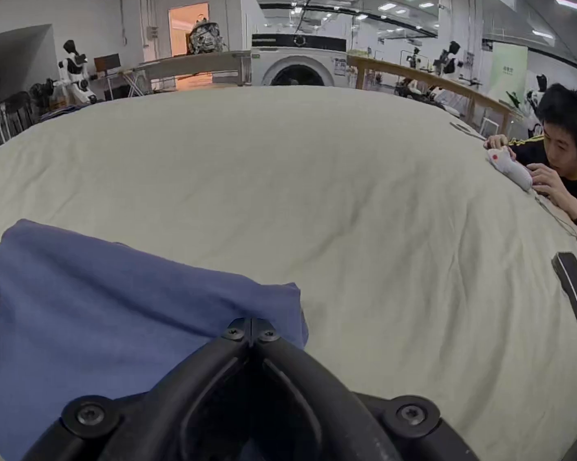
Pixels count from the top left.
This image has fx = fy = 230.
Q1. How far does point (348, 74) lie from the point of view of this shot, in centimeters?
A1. About 120.4cm.

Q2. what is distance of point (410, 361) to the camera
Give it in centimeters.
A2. It's about 11.6cm away.

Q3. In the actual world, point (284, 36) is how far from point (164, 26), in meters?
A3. It comes to 5.798m.

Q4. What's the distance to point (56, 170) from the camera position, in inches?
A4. Looks like 9.4in.

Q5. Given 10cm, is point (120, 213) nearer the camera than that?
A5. nope

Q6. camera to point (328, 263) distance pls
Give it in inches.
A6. It's roughly 6.4in from the lens.

